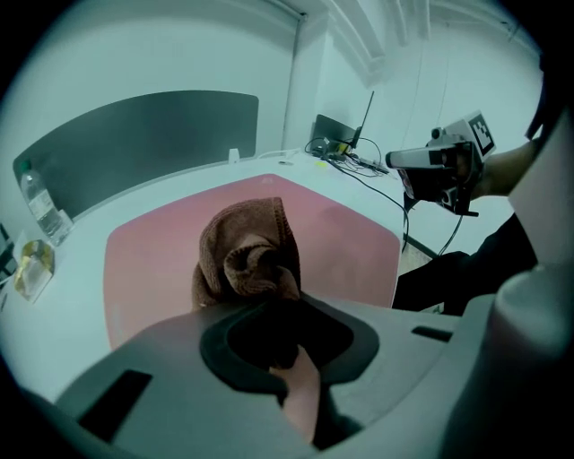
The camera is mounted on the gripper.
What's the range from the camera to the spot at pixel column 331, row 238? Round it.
About 0.22 metres.
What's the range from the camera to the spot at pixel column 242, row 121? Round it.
About 0.39 metres.
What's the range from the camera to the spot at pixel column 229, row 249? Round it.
About 0.11 metres.
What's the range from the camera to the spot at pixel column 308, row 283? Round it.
About 0.15 metres.
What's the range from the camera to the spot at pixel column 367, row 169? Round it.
About 0.73 metres.
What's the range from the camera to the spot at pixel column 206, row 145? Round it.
About 0.36 metres.
